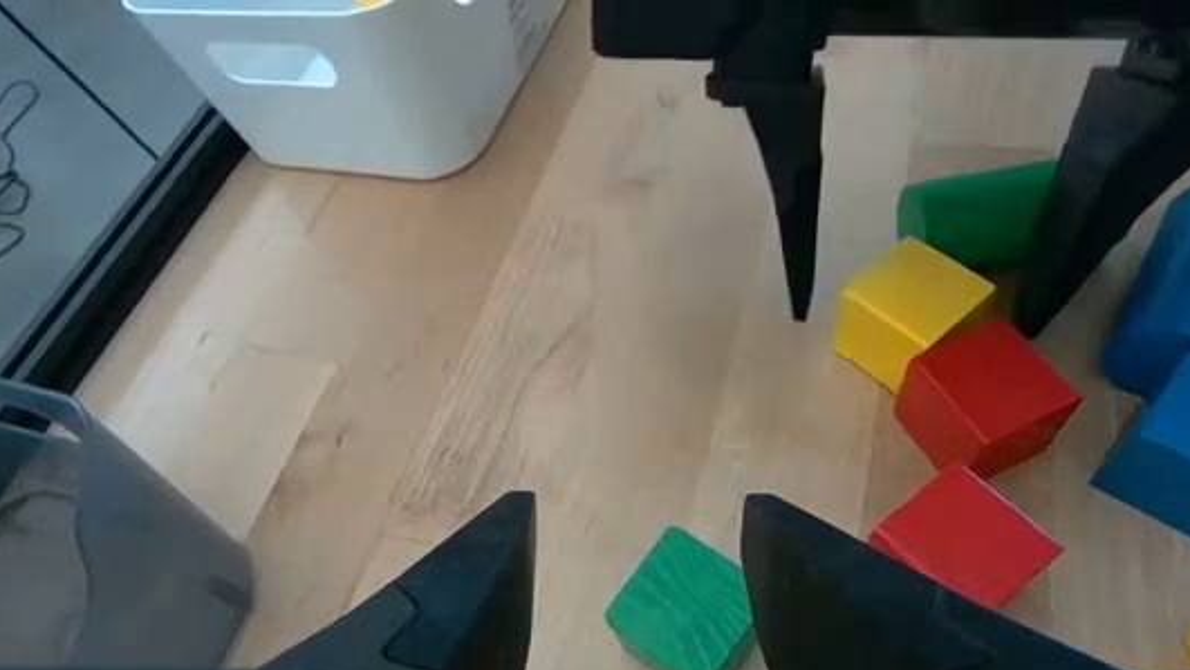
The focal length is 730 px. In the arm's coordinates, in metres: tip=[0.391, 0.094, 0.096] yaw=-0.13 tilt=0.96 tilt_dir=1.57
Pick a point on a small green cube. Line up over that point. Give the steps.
Small green cube: pixel (680, 612)
Spot straight below the gripper: (673, 664)
Offset right in the picture ≈ 0.003 m
Offset up in the picture ≈ 0.011 m
Picture right, in the arm's axes = (cos(yaw), sin(yaw)) = (cos(-0.13), sin(-0.13)) = (0.992, -0.130)
Picture up, in the arm's axes = (-sin(yaw), cos(yaw)) = (0.130, 0.992)
Move = offset right * picture right + offset up * picture up = 0.003 * (0.992, -0.130) + 0.011 * (0.130, 0.992) = (0.004, 0.011) m
Goal = tip + move = (0.391, 0.094) + (0.004, 0.011) = (0.395, 0.105) m
Distance to move = sqrt(0.004^2 + 0.011^2) = 0.012 m
Already lined up (within 0.02 m)? 0.012 < 0.02, so yes
